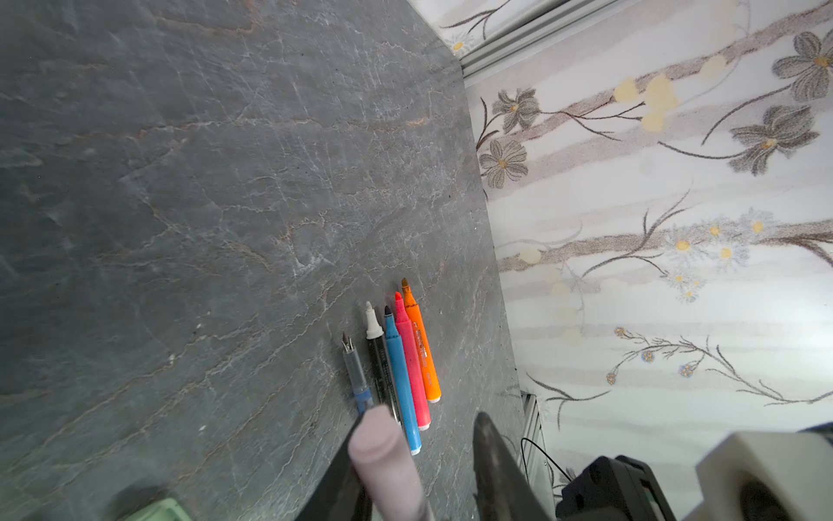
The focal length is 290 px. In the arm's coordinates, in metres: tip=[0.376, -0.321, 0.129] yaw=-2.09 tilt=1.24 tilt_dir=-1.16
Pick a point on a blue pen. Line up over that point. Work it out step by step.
Blue pen: at (391, 335)
Going straight down, the gripper lands at: (236, 410)
Offset right in the picture ~ 0.110 m
Offset up in the picture ~ 0.048 m
Picture right, in the arm's axes = (cos(yaw), sin(yaw)) = (cos(-2.09), sin(-2.09)) = (-0.496, -0.868)
Picture up, in the arm's axes = (-sin(yaw), cos(yaw)) = (0.868, -0.496)
Move = offset right * picture right + offset up * picture up = 0.110 * (-0.496, -0.868) + 0.048 * (0.868, -0.496) = (-0.013, -0.119) m
Goal = tip + move = (0.376, -0.321) + (-0.013, -0.119) = (0.363, -0.440) m
Length of the move = sqrt((-0.013)**2 + (-0.119)**2) = 0.120 m
Already lined up (within 0.02 m)? 0.120 >= 0.02, so no
